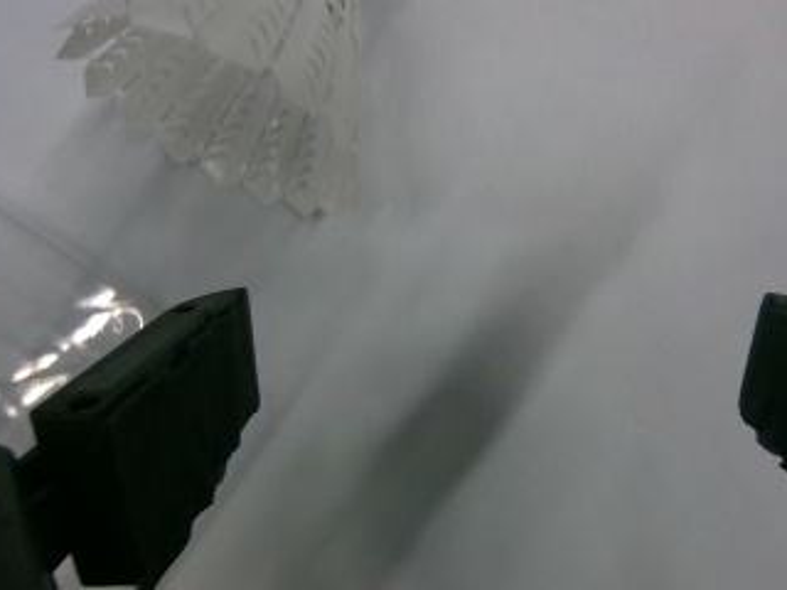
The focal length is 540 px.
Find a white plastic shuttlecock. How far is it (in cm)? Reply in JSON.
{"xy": [227, 74], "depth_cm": 14.2}
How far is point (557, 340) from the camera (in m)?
0.154
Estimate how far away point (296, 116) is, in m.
0.144
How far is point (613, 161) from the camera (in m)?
0.153
